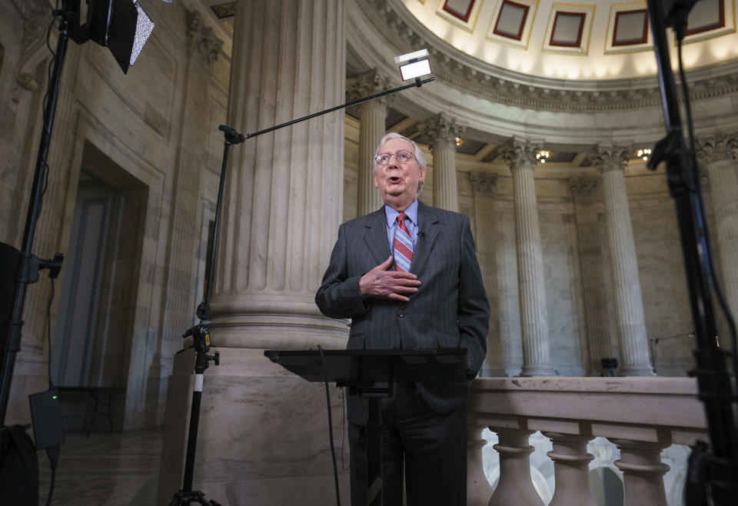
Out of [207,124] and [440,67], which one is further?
[440,67]

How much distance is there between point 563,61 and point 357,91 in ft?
32.0

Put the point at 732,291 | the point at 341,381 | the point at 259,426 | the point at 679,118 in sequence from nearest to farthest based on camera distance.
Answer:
the point at 679,118 < the point at 341,381 < the point at 259,426 < the point at 732,291

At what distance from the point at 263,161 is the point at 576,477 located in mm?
3187

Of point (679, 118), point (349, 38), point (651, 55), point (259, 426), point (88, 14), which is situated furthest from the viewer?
point (651, 55)

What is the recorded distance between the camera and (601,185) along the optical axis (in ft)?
63.5

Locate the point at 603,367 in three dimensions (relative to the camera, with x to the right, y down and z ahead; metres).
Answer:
(7.71, 3.77, 16.81)

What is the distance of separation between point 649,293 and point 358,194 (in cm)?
1344

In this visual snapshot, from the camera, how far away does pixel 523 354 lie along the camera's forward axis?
15.6 m

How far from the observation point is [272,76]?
4.54 metres

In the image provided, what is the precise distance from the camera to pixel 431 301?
7.41 feet

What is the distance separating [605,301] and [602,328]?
104cm

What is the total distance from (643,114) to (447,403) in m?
18.9

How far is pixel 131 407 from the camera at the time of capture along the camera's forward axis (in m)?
9.16

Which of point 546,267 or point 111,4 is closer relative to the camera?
point 111,4

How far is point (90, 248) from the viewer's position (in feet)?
33.1

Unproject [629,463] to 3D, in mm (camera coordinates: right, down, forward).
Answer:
(1065, 861, 2098)

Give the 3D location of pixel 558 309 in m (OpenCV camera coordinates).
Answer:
(7.22, 2.15, 19.52)

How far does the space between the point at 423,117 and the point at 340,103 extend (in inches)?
433

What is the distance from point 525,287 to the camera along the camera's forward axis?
51.6ft

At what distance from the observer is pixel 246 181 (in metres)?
4.23

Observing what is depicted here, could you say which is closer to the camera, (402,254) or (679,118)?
(679,118)

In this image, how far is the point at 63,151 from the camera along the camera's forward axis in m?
7.83
